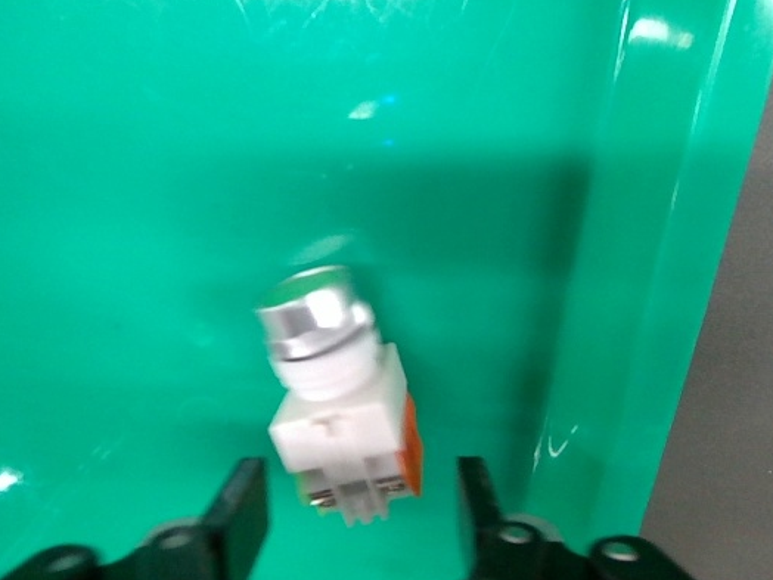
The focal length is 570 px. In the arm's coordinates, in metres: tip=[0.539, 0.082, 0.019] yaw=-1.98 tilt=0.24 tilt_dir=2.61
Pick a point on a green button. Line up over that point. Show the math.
Green button: pixel (335, 393)
Going straight down, the gripper lands at: (368, 464)
Error right in the picture ≈ -0.003 m
Error up in the picture ≈ 0.043 m
Picture right, in the arm's axes = (cos(yaw), sin(yaw)) = (cos(-1.98), sin(-1.98)) = (-0.398, -0.917)
Picture up, in the arm's axes = (-sin(yaw), cos(yaw)) = (0.917, -0.398)
Move = error right × picture right + error up × picture up = -0.003 × (-0.398, -0.917) + 0.043 × (0.917, -0.398) = (0.041, -0.014) m
Target = tip + move = (0.539, 0.082) + (0.041, -0.014) = (0.580, 0.068) m
Length of the move = √(0.041² + (-0.014)²) = 0.043 m
Lined up to begin with (within 0.02 m)? 0.043 ≥ 0.02, so no
